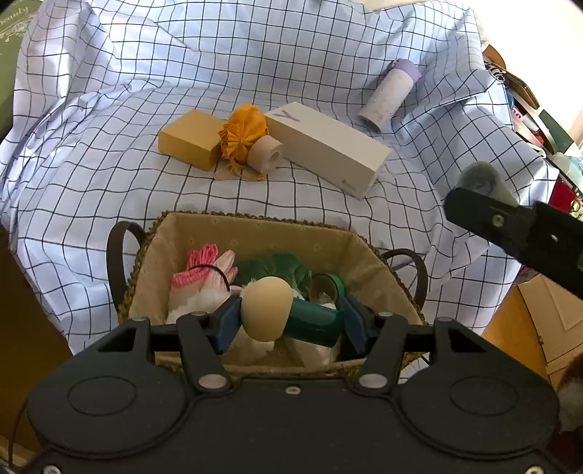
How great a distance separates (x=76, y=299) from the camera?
0.279 meters

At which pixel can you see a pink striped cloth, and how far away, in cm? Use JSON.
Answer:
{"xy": [204, 259], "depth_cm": 23.7}

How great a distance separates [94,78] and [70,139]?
173 millimetres

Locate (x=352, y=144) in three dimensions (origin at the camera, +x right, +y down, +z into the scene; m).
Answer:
(0.080, -0.128, 0.354)

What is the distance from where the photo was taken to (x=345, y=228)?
32.8cm

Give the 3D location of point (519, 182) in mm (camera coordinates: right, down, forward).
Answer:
(330, -80, 291)

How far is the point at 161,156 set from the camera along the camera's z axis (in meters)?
0.328

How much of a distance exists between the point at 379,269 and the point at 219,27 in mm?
535

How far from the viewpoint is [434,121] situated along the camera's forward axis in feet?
1.509

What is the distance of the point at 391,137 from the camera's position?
1.748ft

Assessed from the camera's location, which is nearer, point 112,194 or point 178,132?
point 112,194

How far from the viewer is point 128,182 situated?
28.6 centimetres

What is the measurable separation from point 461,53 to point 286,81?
15.48 inches

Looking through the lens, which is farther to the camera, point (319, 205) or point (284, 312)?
point (319, 205)

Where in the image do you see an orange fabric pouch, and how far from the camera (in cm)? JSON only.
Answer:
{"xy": [242, 133], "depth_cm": 31.5}

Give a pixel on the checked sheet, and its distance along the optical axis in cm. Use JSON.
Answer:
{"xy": [109, 108], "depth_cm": 35.5}

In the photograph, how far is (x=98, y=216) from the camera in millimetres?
251

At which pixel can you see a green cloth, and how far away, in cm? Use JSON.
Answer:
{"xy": [277, 264], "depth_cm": 28.1}

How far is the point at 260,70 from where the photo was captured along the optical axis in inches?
19.90

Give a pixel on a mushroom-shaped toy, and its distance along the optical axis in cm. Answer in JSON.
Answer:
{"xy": [288, 313], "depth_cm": 12.6}

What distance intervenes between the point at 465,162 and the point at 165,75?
60.5 cm

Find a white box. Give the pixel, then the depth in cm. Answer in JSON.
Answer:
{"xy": [327, 149], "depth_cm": 34.1}
